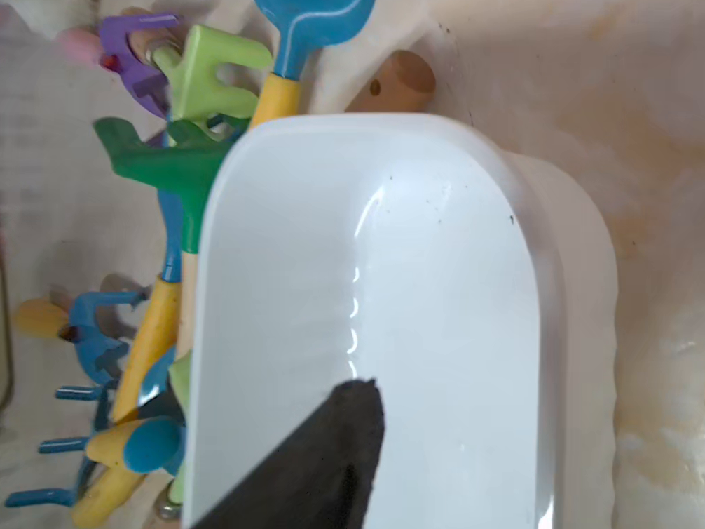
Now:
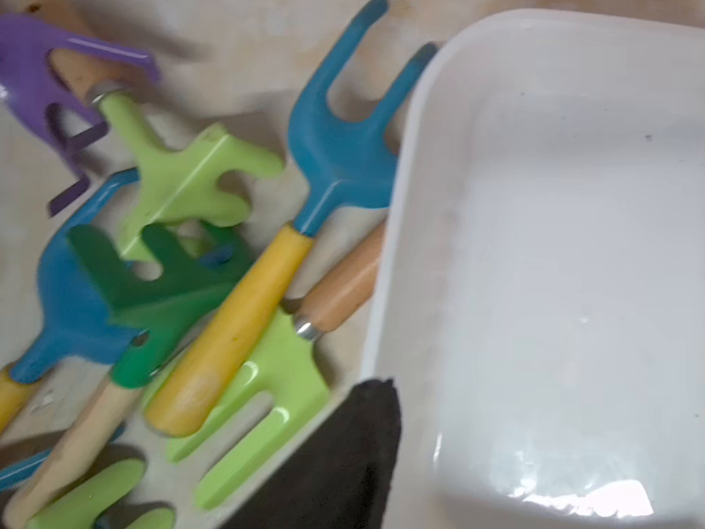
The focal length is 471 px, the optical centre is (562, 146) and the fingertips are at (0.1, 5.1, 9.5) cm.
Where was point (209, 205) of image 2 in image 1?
[218, 98]
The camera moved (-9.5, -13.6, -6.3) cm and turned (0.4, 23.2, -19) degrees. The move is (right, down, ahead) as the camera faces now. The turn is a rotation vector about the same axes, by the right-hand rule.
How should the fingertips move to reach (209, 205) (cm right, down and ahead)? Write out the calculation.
Same point in image 1: (218, 98)
Lens distortion: small
With the camera's turn undone = (218, 98) rotated by (-0.4, -23.2, 19) degrees = (-159, -137)
Disparity in x = -159 - 209 = -368 px
Pixels from centre = -159 - 562 = -721 px
Depth = (focal length · move right - pixels from centre · move ahead) / disparity = (471 · (-9.5) - (-721) · (-6.3)) / (-368) = (-4474.5 - 4542.3) / (-368) = -9016.8 / (-368) = 24.5 cm
Right of the camera ≈ -18.5 cm
Down from the camera ≈ 2.9 cm
Offset = (right, down, depth) - fingertips = (-18.5, 2.9, 24.5) - (0.1, 5.1, 9.5) = (-18.6, -2.2, 15.0) cm
If I closed now, would that point be between the fingertips? no
